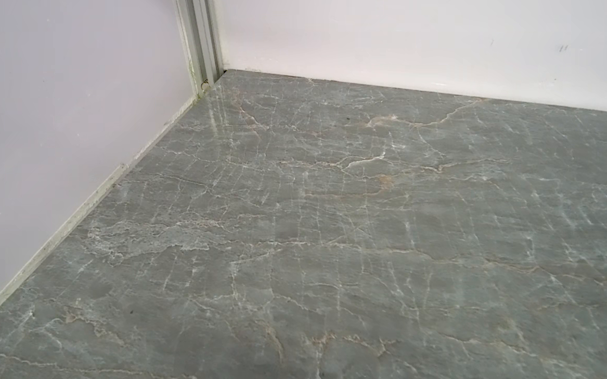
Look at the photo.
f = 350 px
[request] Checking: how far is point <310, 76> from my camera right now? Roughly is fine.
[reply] 45 cm
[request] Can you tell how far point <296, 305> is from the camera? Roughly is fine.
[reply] 21 cm
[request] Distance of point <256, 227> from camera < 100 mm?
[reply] no
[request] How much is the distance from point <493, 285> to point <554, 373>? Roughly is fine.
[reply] 5 cm
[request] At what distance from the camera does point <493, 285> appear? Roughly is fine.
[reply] 22 cm
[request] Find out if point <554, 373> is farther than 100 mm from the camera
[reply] yes
